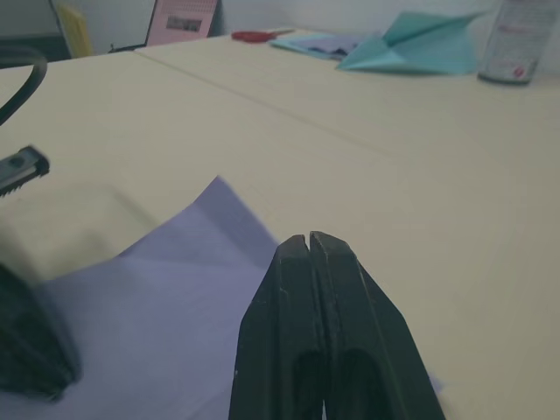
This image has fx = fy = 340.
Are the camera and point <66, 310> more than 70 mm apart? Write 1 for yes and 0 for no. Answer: 1
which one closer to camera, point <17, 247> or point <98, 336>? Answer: Point <98, 336>.
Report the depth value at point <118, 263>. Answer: 172 mm.
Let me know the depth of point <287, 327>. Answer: 61 mm.
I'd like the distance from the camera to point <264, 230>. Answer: 181 mm.
